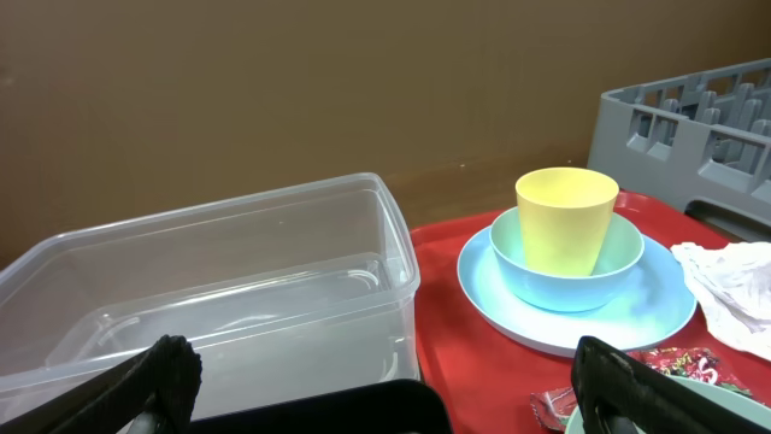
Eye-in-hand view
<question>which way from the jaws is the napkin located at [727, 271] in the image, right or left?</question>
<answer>right</answer>
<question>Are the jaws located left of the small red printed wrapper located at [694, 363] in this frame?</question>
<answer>yes</answer>
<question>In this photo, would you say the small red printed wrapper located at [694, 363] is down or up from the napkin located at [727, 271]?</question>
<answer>down</answer>
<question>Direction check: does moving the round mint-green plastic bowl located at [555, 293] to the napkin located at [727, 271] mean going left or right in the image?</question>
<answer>right</answer>
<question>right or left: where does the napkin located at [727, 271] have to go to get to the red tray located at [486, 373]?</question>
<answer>left</answer>
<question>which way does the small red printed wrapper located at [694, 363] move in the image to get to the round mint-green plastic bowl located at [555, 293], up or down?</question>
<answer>up</answer>
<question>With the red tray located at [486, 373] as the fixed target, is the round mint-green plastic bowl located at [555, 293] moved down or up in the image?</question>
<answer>down</answer>
